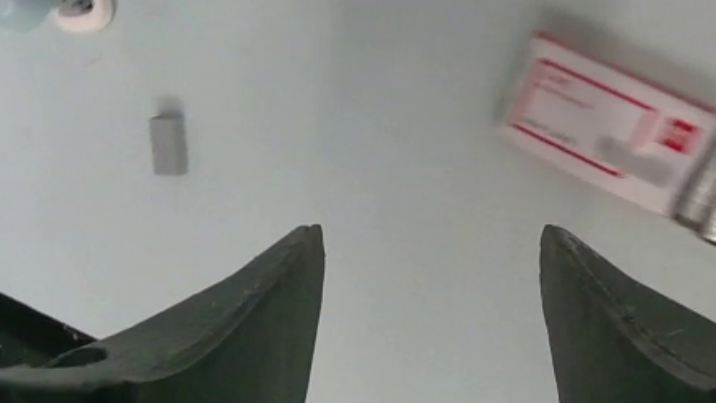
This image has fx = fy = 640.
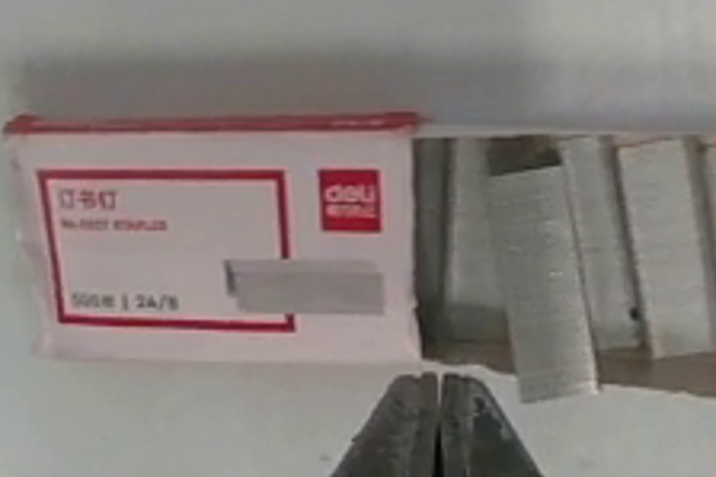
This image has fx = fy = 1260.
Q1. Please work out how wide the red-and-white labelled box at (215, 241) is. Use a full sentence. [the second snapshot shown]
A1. The red-and-white labelled box at (215, 241) has a width of 38 millimeters.

